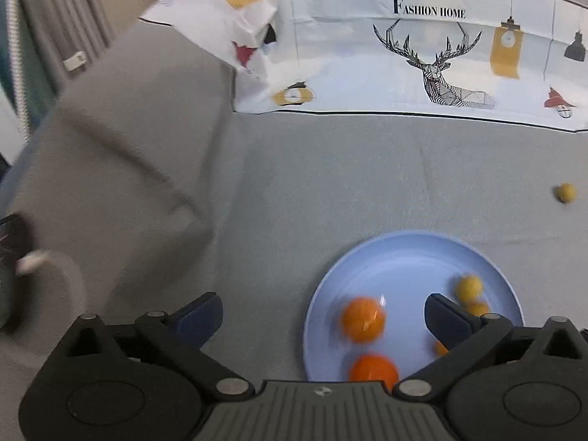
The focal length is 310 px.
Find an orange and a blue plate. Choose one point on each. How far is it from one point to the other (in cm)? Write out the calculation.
Orange: pixel (363, 317), depth ≈ 22.9 cm
Blue plate: pixel (400, 268), depth ≈ 27.8 cm
Difference in the image plane ≈ 5.0 cm
Depth difference = 27.8 - 22.9 = 4.9 cm
Distance = √(difference in the image plane² + depth difference²) = √(5.0² + 4.9²) = 7.0 cm
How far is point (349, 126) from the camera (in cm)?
40.0
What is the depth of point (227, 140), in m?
0.361
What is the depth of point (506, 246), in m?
0.298
